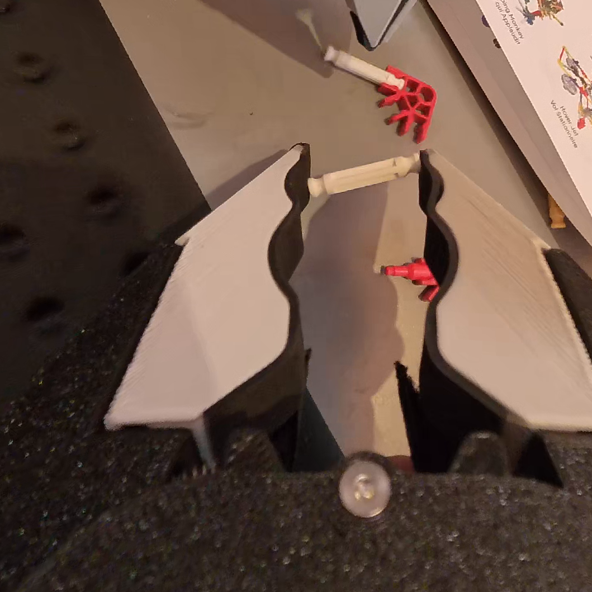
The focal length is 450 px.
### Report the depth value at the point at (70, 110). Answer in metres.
That's 0.131 m.

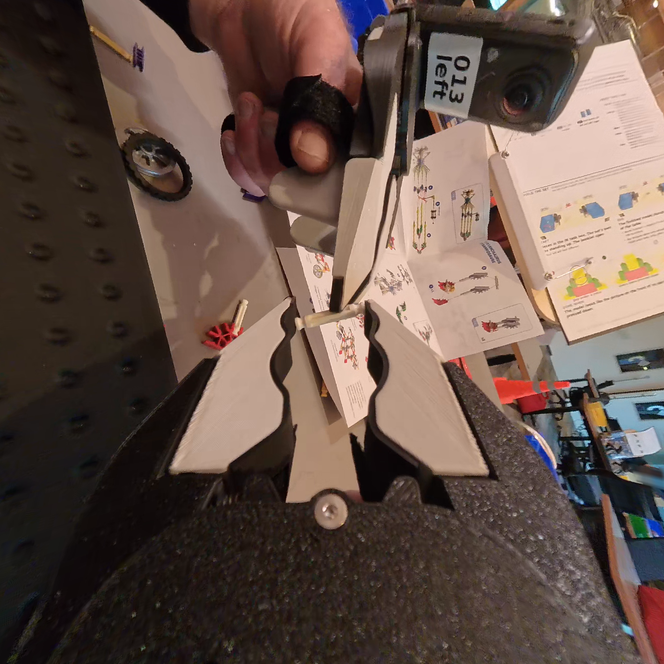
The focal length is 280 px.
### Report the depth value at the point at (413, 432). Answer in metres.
That's 0.070 m.

